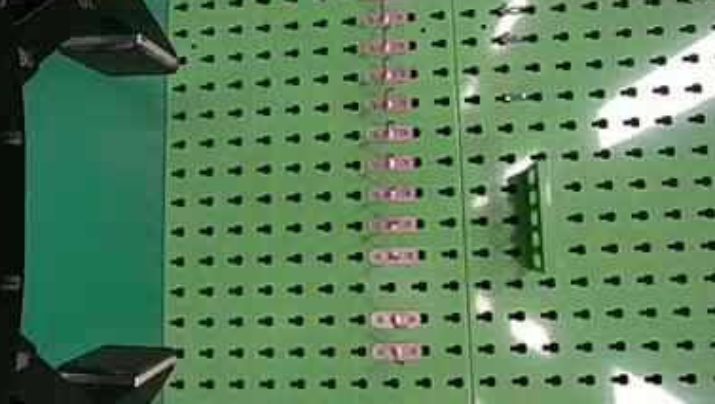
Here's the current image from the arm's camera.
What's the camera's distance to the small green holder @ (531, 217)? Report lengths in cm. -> Around 61.1 cm.
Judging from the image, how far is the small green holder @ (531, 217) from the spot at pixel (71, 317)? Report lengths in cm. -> Around 64.3 cm.
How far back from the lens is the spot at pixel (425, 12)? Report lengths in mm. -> Around 692 mm.
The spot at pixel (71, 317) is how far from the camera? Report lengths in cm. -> Around 51.5 cm.
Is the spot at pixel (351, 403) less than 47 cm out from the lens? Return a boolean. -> False
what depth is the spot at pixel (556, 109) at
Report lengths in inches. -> Around 25.8 in.
